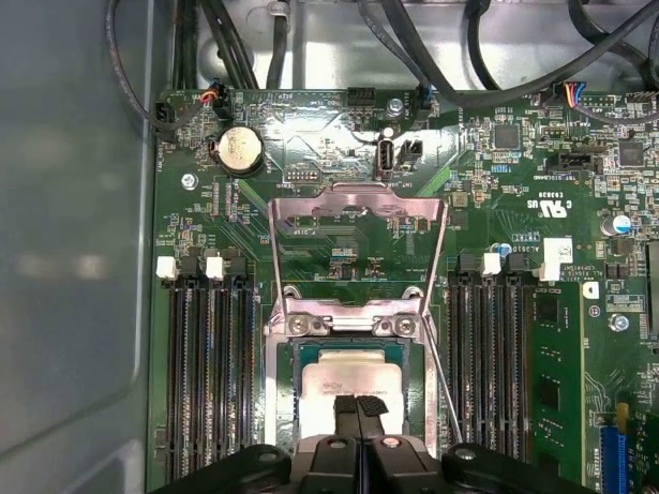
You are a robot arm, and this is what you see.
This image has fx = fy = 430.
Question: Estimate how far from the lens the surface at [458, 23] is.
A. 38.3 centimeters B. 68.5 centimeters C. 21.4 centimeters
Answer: C

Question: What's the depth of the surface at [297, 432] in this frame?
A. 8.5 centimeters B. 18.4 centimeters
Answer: B

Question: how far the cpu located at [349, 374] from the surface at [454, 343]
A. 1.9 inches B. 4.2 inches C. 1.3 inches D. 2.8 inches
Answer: A

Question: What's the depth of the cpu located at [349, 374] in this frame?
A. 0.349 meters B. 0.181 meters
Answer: B

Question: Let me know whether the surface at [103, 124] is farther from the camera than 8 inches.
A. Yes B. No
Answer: B

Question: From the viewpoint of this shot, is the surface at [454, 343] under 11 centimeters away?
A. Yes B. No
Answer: B

